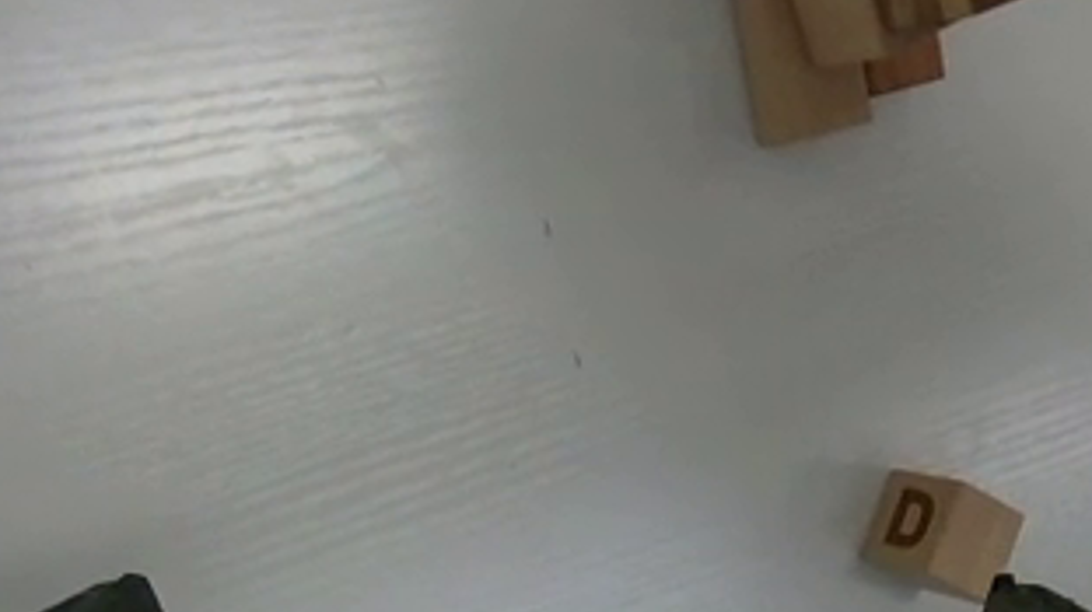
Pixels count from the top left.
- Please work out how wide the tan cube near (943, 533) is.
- about 0.041 m
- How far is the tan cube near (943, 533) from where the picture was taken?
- about 0.392 m
